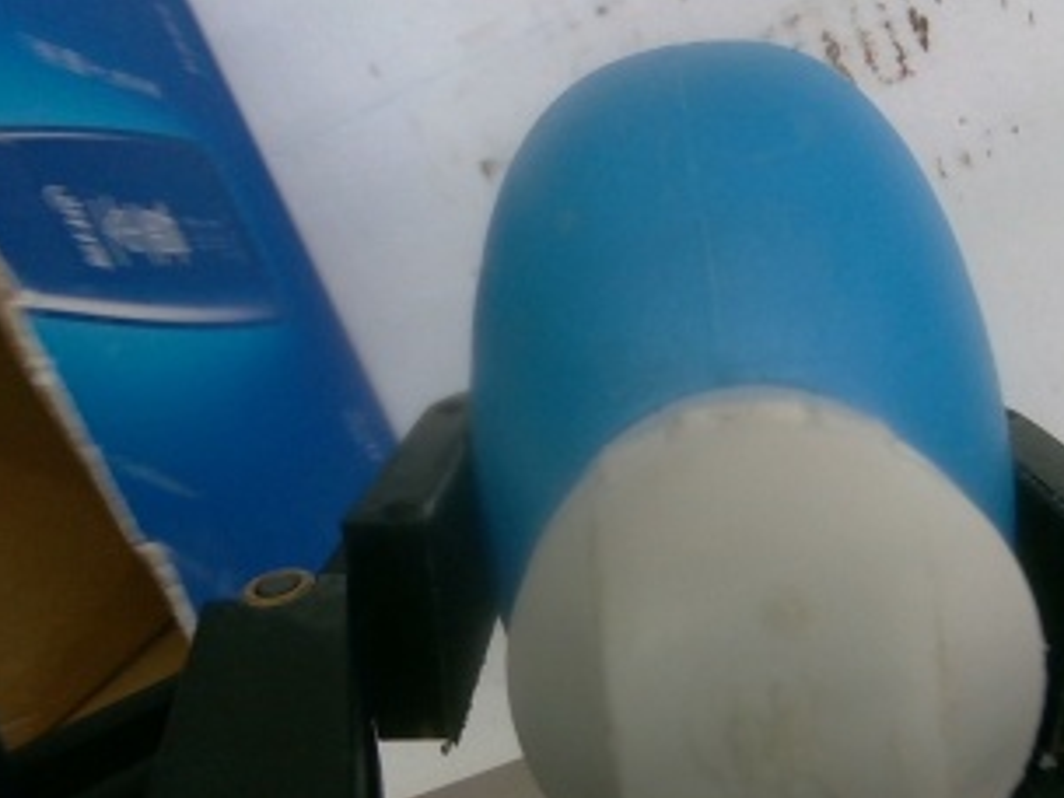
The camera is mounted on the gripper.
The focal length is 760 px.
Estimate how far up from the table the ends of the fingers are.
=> 0.217 m
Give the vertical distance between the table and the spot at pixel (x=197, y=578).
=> 0.155 m
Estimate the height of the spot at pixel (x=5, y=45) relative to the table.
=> 0.122 m
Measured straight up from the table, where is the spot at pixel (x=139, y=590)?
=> 0.065 m
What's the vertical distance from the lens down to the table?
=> 0.326 m
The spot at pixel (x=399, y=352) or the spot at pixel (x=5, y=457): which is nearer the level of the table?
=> the spot at pixel (x=399, y=352)
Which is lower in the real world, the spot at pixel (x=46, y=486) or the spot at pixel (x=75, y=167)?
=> the spot at pixel (x=46, y=486)
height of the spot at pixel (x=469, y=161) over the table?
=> 0.000 m
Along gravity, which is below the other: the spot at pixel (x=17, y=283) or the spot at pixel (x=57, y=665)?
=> the spot at pixel (x=57, y=665)
